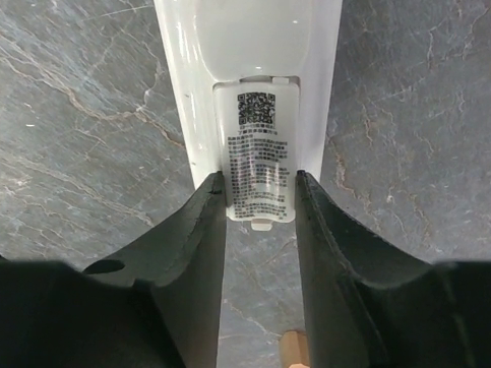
### Robot, how far are your fingertips from the remote control at (243, 6)? Roughly is fine.
That's about 6 centimetres.

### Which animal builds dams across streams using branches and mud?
A beaver

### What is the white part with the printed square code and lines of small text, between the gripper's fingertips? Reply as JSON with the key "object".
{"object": "battery cover"}

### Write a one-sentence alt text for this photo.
Two dark gripper fingers hold the labelled cover on the back of a white remote control, on a grey veined surface.

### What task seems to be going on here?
Handling a remote's battery cover

